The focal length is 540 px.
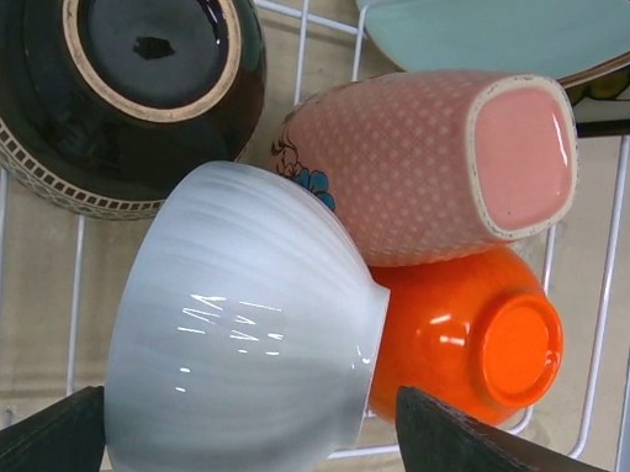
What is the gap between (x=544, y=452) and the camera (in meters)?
0.095

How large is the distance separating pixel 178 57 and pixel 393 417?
0.189 meters

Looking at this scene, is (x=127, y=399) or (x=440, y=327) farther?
(x=440, y=327)

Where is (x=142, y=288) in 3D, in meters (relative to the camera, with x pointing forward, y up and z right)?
(0.134, -0.014, -0.045)

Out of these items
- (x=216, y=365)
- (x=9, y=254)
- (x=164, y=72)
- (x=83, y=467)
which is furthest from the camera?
(x=9, y=254)

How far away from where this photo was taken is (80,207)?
185 mm

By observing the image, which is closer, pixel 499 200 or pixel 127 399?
pixel 127 399

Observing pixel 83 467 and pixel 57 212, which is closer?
pixel 83 467

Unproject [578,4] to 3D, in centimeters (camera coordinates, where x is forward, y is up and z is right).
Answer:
(20.5, 8.3, 9.3)

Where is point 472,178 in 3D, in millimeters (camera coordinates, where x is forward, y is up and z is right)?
(161, 17, 45)

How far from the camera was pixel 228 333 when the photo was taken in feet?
0.446

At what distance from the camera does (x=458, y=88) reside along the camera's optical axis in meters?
0.168

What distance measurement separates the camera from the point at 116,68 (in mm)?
150

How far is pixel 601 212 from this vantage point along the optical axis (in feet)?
1.349

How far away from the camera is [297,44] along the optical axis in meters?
0.276

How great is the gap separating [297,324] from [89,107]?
0.284 feet

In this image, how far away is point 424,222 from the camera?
0.176 metres

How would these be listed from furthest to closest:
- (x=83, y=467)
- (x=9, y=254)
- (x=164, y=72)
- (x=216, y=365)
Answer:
(x=9, y=254)
(x=164, y=72)
(x=216, y=365)
(x=83, y=467)

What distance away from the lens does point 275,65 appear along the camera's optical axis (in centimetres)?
27.1

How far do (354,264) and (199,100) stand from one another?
69 mm

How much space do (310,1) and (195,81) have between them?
0.467 ft

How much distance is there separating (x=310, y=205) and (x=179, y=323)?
0.186 ft

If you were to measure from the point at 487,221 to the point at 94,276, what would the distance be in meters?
0.165
